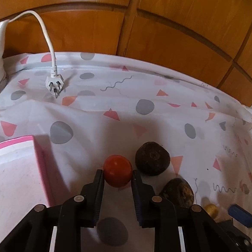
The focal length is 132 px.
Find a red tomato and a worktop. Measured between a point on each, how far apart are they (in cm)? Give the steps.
Red tomato: at (117, 170), depth ≈ 10.9 cm
Worktop: at (161, 92), depth ≈ 26.1 cm
Offset across the image ≈ 15.8 cm
Depth offset = 26.1 − 10.9 = 15.2 cm
Straight-line distance = √(offset across the image² + depth offset²) = √(15.8² + 15.2²) = 21.9 cm
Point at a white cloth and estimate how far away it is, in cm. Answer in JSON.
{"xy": [96, 109], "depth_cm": 19.0}
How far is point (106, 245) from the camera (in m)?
0.09
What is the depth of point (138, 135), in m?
0.19
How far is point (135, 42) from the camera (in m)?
0.26
